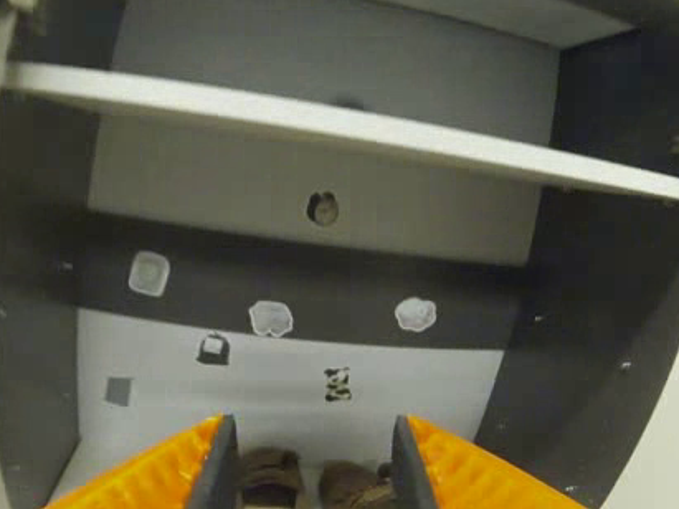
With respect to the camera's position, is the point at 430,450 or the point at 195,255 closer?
the point at 430,450

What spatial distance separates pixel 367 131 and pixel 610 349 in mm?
308

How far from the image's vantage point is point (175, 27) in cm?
43.9

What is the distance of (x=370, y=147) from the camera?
30.9 cm

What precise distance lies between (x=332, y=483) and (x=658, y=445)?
332mm

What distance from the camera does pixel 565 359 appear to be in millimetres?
465

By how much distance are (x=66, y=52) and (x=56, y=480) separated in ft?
1.471

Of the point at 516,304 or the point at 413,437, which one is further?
the point at 516,304

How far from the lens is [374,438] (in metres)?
0.595

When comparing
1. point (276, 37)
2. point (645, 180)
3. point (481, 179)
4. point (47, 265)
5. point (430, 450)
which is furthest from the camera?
point (481, 179)

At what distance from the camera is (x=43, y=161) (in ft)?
1.040

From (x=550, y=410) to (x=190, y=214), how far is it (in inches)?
16.32

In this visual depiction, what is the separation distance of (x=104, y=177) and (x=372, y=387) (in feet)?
1.245

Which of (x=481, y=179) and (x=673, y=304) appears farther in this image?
(x=481, y=179)

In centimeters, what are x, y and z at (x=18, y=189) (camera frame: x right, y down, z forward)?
(-19.5, -4.0, 27.7)

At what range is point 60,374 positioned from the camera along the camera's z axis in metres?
0.440

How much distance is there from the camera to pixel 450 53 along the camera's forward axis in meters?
0.486

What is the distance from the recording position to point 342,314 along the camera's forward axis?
21.56 inches

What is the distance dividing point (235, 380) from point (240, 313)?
9.0 centimetres

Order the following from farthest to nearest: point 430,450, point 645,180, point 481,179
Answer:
point 481,179
point 645,180
point 430,450

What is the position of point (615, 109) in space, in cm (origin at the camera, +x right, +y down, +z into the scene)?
(25.1, -14.0, 41.4)

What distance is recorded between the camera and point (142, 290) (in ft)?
1.668

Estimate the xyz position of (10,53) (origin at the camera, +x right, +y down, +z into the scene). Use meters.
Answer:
(-0.162, -0.107, 0.204)
